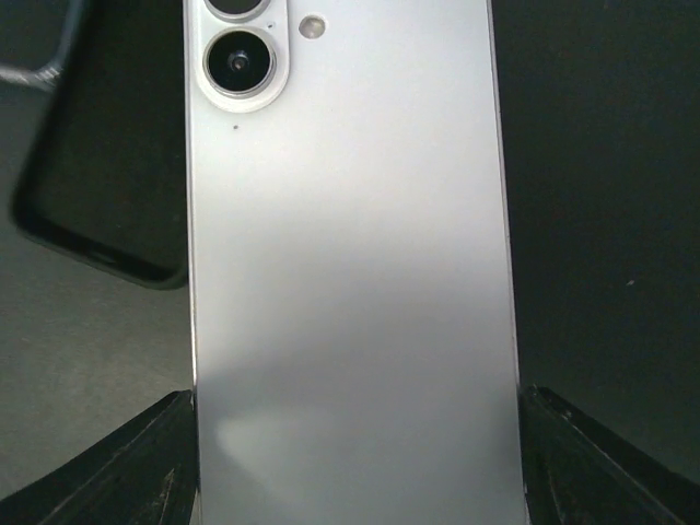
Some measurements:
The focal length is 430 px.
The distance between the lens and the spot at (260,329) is 89 mm.
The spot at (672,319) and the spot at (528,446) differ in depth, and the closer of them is the spot at (528,446).
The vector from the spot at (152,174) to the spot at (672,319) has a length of 200 mm.
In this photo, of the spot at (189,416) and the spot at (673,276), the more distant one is the spot at (673,276).
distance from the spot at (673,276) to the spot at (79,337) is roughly 224 mm
